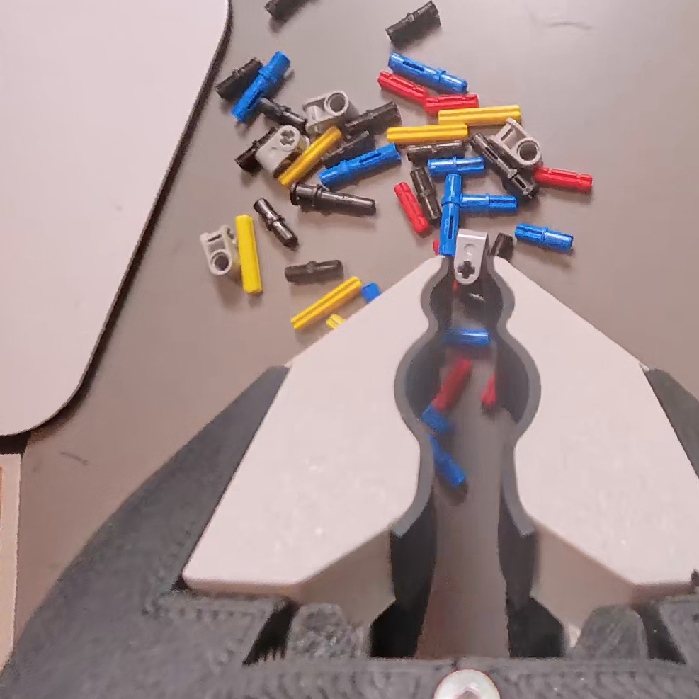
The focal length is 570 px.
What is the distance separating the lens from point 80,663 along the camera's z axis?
66 millimetres

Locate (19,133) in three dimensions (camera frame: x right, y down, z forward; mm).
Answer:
(-100, -71, 206)

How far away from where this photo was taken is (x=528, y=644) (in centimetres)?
14.9

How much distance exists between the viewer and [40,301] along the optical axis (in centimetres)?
20.2

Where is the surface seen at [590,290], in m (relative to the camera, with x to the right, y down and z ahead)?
(0.067, -0.017, 0.145)

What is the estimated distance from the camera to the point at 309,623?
0.063 metres

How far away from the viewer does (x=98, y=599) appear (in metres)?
0.071

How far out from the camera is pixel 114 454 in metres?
0.195

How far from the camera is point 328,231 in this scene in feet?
0.566

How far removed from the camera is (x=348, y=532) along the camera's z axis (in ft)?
0.237

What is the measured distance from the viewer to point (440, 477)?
0.159 m
